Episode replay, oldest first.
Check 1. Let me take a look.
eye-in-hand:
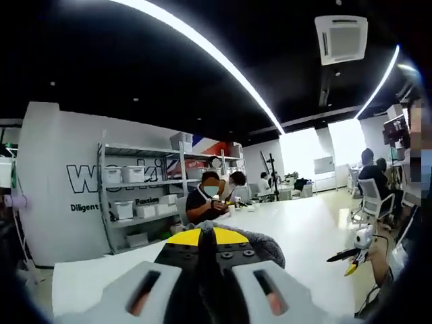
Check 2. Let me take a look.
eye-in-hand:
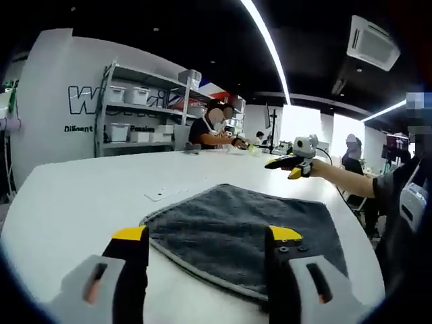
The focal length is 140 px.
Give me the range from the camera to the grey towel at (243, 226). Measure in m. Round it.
0.2 meters
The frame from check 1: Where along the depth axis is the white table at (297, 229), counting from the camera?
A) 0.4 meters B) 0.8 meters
B
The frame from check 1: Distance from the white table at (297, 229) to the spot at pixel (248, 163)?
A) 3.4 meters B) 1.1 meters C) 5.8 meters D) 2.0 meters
C
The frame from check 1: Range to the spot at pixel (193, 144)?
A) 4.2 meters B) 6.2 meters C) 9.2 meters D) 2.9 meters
A
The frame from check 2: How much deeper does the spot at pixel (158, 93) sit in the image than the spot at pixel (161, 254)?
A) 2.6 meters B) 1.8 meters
A
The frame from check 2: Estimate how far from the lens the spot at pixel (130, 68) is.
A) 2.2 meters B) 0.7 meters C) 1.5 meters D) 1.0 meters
C
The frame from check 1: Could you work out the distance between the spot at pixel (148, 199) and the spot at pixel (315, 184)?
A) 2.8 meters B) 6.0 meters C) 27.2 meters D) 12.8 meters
B
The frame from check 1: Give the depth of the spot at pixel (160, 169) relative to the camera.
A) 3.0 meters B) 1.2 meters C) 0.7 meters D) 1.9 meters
A
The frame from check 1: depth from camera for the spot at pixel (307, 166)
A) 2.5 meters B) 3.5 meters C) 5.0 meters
C
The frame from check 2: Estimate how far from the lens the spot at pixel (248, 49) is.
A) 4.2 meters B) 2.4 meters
B
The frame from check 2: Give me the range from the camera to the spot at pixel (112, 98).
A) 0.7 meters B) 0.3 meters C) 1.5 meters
C
